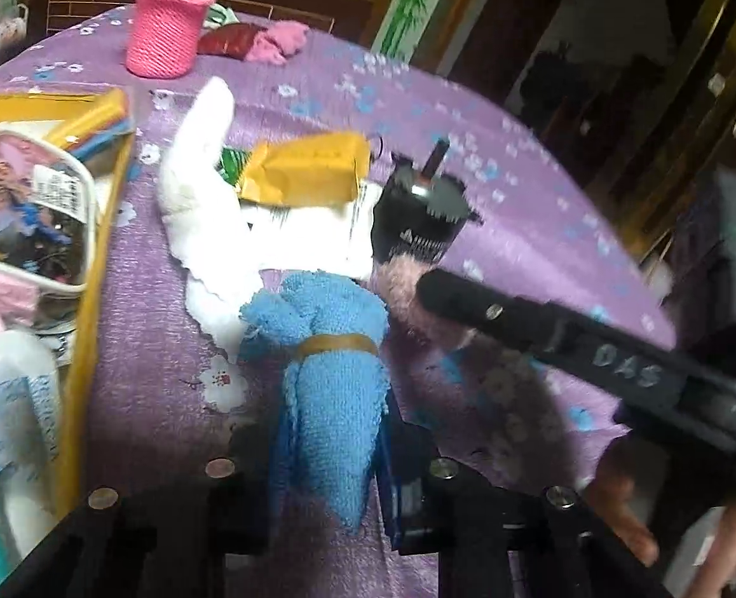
- Find the depth of pixel (378, 428).
- ~0.097 m
- is pixel (134, 134) more distant from the lens than pixel (408, 452)
Yes or no?
- yes
- closer one? pixel (396, 103) / pixel (567, 9)
- pixel (396, 103)
- Which of pixel (389, 285) and pixel (563, 95) is at the front, depth-wise?
- pixel (389, 285)
- Next, the distance between pixel (134, 134) and pixel (567, 9).
- ~4.395 m
